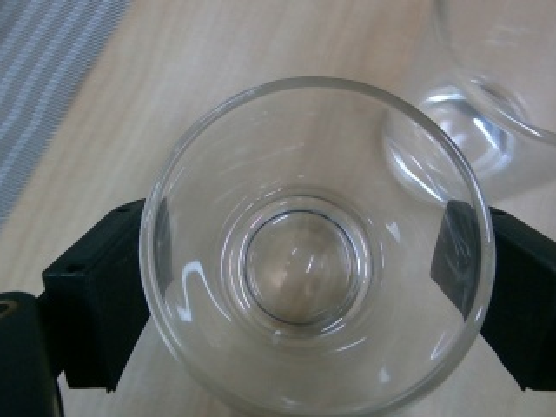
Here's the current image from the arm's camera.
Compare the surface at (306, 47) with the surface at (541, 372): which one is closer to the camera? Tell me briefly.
It looks like the surface at (541, 372) is nearer.
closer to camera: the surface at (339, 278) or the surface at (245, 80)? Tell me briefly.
That's the surface at (339, 278).
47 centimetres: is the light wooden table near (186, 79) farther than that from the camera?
no
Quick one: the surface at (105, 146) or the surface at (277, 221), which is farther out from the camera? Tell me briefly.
The surface at (105, 146).
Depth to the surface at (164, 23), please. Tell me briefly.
Approximately 20.3 centimetres.
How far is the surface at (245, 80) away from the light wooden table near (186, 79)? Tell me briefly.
Straight line: 3.1 centimetres.
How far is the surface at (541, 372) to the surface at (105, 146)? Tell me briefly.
My estimate is 19.0 centimetres.
